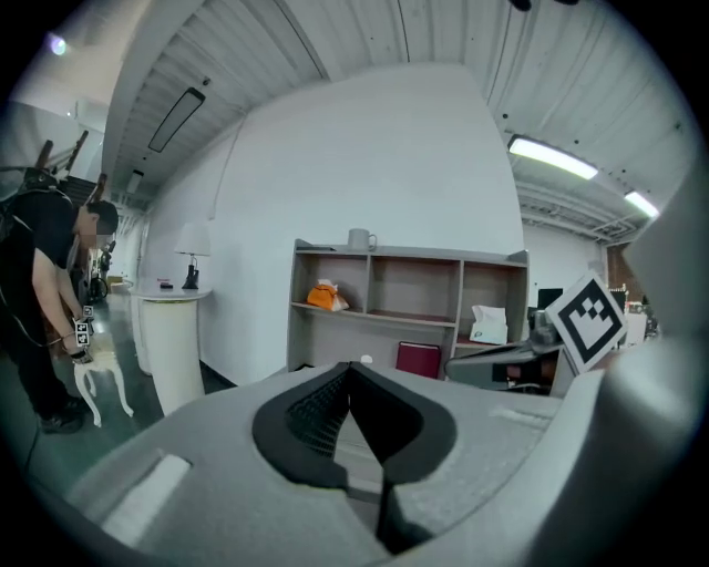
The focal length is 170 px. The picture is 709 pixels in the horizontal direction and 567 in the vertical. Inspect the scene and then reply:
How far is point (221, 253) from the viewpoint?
1.009 metres

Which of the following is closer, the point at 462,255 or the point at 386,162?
the point at 462,255

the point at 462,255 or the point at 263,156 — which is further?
the point at 263,156

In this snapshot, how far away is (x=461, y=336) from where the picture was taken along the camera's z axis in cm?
55.0

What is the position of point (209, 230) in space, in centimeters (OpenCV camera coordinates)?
(-115.0, -41.4, 107.6)

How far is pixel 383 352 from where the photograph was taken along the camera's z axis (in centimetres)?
66.7

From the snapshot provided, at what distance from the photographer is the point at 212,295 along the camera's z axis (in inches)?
40.53

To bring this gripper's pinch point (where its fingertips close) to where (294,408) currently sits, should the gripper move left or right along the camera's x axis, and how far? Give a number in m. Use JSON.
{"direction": "left", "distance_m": 0.032}

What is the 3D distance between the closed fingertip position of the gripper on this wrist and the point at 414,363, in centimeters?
59.4

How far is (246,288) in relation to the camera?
0.912 m

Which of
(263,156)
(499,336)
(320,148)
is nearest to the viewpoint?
(499,336)

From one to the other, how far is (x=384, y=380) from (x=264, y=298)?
935 mm

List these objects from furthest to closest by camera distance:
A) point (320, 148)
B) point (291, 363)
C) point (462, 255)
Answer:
point (320, 148) → point (291, 363) → point (462, 255)

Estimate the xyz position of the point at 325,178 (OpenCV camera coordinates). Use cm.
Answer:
(-14.2, -53.5, 77.8)

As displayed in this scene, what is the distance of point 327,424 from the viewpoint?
0.077 m

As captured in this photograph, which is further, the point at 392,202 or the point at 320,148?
the point at 320,148

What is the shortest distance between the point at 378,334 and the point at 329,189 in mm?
725

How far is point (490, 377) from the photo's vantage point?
123 millimetres

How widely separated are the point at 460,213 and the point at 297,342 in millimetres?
901

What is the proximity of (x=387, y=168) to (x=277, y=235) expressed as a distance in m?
0.655

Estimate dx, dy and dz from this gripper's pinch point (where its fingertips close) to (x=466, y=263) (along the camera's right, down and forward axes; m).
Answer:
(0.384, -0.119, 0.398)

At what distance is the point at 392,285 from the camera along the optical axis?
67.0 centimetres

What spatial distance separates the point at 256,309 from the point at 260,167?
3.117ft

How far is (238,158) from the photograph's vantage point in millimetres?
1032

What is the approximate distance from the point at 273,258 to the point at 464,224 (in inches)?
36.85

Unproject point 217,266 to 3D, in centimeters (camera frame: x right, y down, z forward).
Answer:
(-97.5, -11.5, 101.6)

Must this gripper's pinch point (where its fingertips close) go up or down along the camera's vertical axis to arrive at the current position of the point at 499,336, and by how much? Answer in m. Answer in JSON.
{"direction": "down", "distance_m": 0.125}
